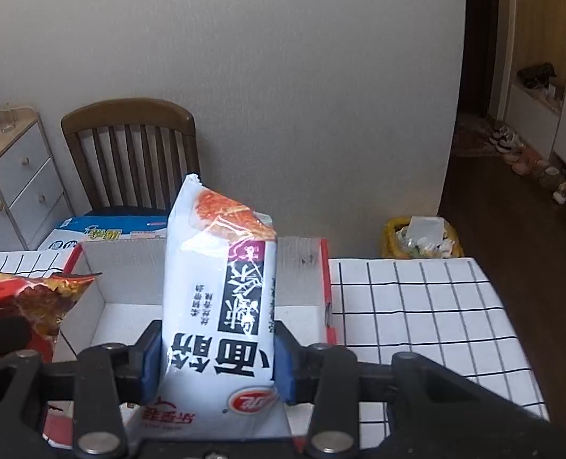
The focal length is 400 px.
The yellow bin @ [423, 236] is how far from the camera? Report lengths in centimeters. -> 121.0 centimeters
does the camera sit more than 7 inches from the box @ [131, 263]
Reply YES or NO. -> YES
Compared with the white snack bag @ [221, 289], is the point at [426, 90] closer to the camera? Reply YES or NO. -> NO
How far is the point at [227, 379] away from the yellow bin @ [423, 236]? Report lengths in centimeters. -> 119.1 centimeters
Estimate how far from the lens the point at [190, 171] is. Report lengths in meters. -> 1.036 meters
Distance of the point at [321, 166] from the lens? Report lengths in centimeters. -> 119.8 centimeters
